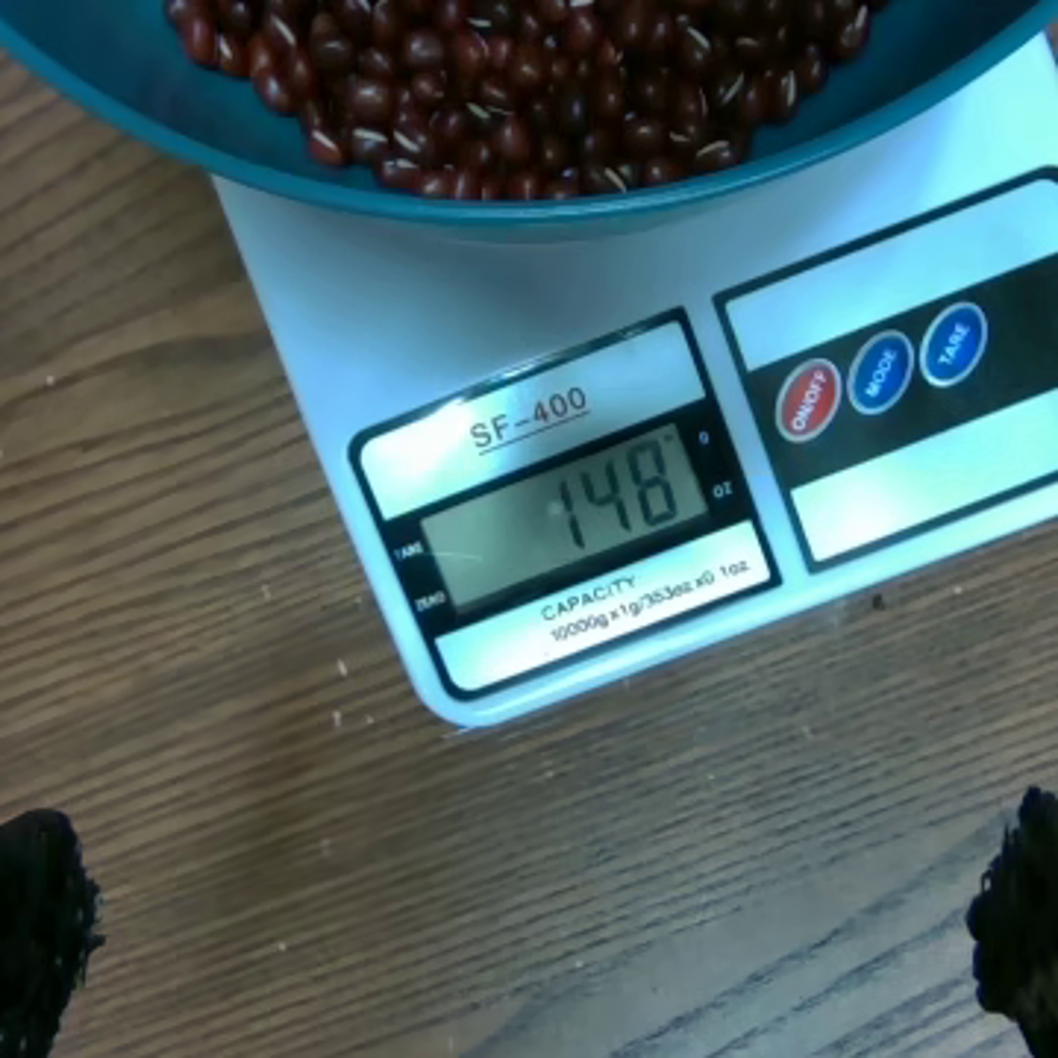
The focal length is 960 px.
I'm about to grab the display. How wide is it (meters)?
Around 0.018 metres
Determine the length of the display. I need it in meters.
Around 0.051 metres
